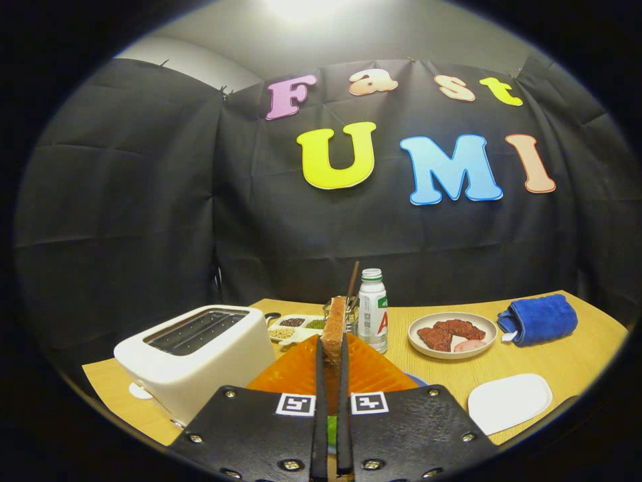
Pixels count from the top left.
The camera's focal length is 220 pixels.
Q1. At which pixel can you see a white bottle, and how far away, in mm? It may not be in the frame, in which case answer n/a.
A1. 372,309, 376 mm

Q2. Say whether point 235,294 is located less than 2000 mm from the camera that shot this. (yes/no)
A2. yes

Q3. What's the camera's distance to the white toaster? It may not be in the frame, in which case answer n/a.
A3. 149 mm

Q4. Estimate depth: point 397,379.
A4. 76 mm

